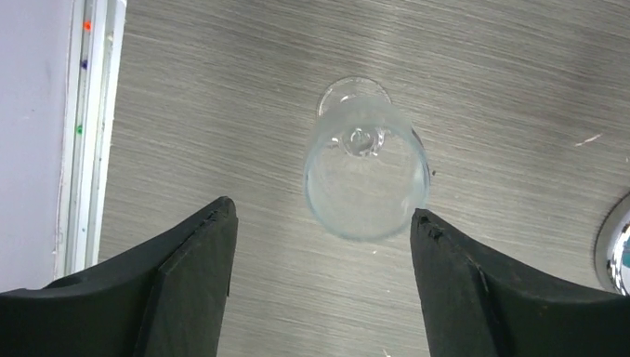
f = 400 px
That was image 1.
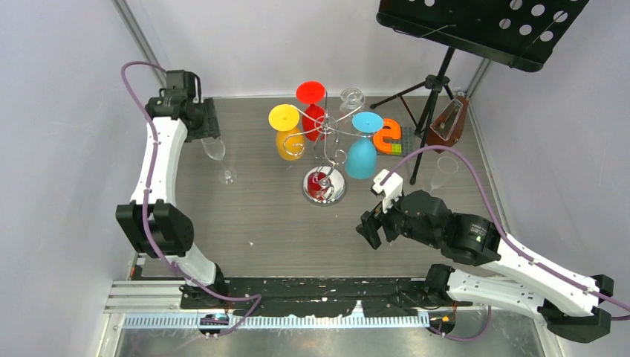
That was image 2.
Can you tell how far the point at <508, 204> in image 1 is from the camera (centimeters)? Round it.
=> roughly 37 centimeters
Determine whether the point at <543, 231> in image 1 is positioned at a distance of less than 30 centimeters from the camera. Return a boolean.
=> false
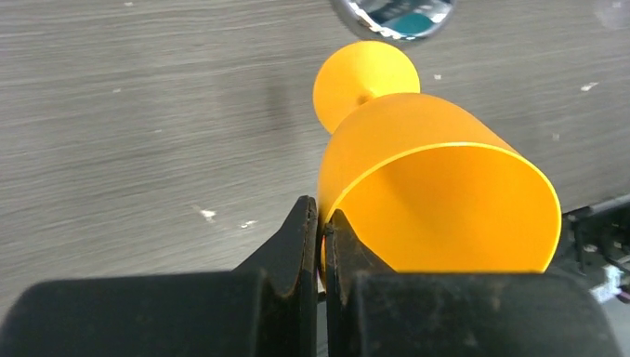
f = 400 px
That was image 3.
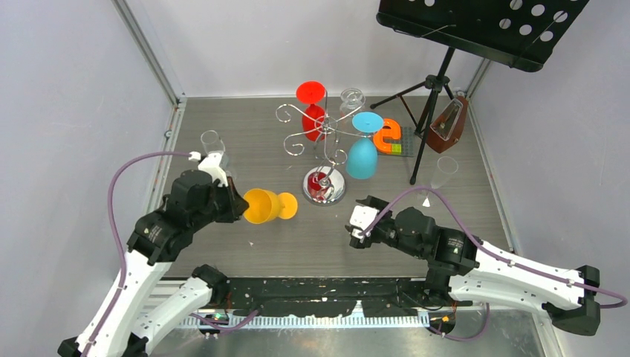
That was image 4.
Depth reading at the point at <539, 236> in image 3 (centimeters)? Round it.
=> roughly 14 centimeters
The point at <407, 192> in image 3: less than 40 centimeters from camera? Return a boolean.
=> true
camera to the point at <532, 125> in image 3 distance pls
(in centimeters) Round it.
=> roughly 47 centimeters
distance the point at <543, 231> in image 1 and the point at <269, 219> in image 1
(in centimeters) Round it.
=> roughly 27 centimeters
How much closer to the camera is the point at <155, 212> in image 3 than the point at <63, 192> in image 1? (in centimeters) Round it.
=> 10 centimeters
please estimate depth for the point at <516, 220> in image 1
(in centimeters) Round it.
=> roughly 38 centimeters
